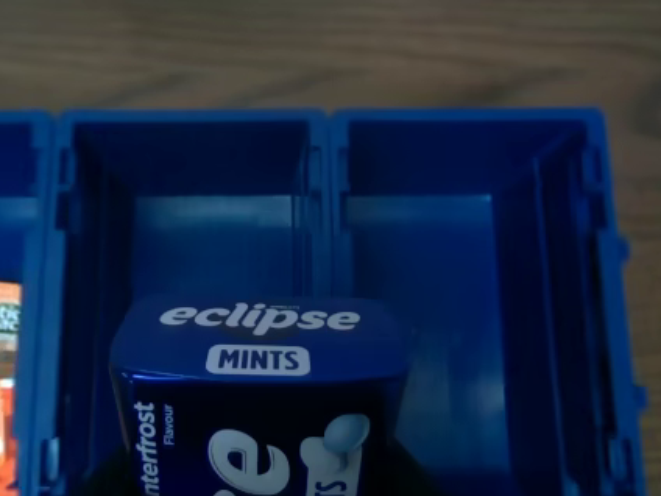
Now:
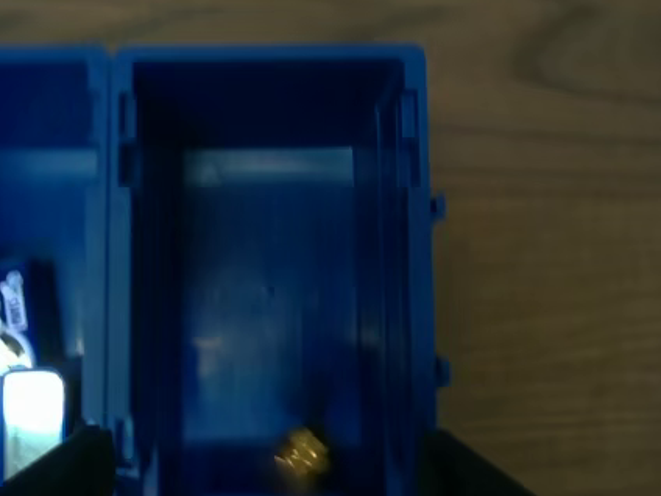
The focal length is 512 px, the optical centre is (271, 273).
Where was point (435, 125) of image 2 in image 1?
hidden
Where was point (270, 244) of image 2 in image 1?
[418, 282]
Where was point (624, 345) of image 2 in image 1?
out of view
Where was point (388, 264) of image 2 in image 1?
[564, 301]
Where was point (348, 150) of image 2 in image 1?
[486, 196]
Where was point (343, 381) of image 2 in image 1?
[491, 412]
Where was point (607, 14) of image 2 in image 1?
out of view
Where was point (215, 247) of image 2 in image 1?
[368, 285]
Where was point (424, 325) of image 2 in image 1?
[621, 356]
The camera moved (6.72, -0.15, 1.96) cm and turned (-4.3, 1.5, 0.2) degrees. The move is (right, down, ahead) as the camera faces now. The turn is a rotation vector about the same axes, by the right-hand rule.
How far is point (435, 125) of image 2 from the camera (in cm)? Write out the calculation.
Same point in image 1: hidden, so can't triangulate
Depth by eye ≈ 25.0 cm
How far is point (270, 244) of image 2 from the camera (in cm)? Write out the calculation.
Same point in image 1: (418, 282)
Lens distortion: small
With the camera's turn undone = (418, 282) rotated by (4.3, -1.5, -0.2) degrees = (404, 243)
Shift in x = 404 - 270 = 134 px
Pixels from centre = 404 - 271 = 133 px
Depth = (focal length · move right - pixels from centre · move ahead) / shift = (512 · 6.72 - 133 · 1.96) / 134 = (3440.64 - 260.68) / 134 = 3179.96 / 134 = 23.7 cm
